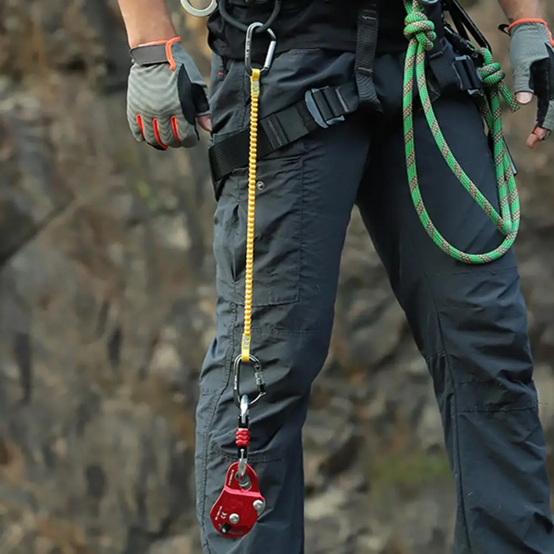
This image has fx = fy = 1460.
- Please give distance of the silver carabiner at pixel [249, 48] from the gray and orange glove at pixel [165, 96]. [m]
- around 0.178m
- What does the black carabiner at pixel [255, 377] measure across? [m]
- around 0.056m
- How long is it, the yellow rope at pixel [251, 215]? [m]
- around 0.539m
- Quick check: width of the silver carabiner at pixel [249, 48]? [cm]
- around 5.7cm
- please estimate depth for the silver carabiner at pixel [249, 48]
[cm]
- around 267.9cm
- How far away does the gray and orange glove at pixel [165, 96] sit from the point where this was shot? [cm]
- around 267.2cm
